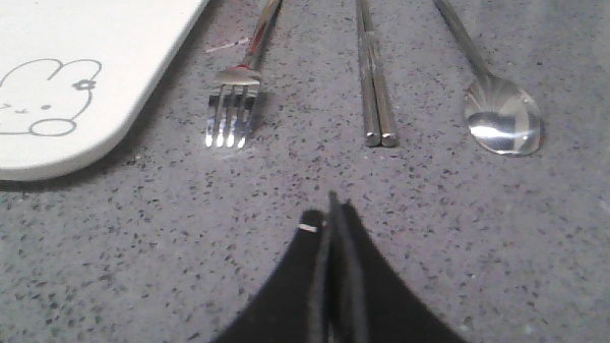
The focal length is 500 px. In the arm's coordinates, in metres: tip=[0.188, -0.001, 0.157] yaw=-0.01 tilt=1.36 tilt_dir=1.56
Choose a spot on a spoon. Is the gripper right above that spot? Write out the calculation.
Spoon: at (488, 86)
Where the gripper would land: below the image
Error right in the image ≈ 0.086 m
Error up in the image ≈ 0.159 m
Image right, in the arm's axes = (cos(yaw), sin(yaw)) = (cos(-0.01), sin(-0.01)) = (1.000, -0.010)
Image up, in the arm's axes = (-sin(yaw), cos(yaw)) = (0.010, 1.000)
Move = error right × image right + error up × image up = 0.086 × (1.000, -0.010) + 0.159 × (0.010, 1.000) = (0.088, 0.158) m
Goal = tip + move = (0.188, -0.001) + (0.088, 0.158) = (0.276, 0.157) m
Distance to move = √(0.088² + 0.158²) = 0.181 m
Lined up (within 0.02 m)? 0.181 ≥ 0.02, so no
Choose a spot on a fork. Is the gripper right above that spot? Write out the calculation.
Fork: at (242, 75)
Where the gripper would land: below the image
Error right in the image ≈ -0.044 m
Error up in the image ≈ 0.141 m
Image right, in the arm's axes = (cos(yaw), sin(yaw)) = (cos(-0.01), sin(-0.01)) = (1.000, -0.010)
Image up, in the arm's axes = (-sin(yaw), cos(yaw)) = (0.010, 1.000)
Move = error right × image right + error up × image up = -0.044 × (1.000, -0.010) + 0.141 × (0.010, 1.000) = (-0.043, 0.141) m
Goal = tip + move = (0.188, -0.001) + (-0.043, 0.141) = (0.145, 0.140) m
Distance to move = √((-0.043)² + 0.141²) = 0.147 m
Lined up (within 0.02 m)? 0.147 ≥ 0.02, so no
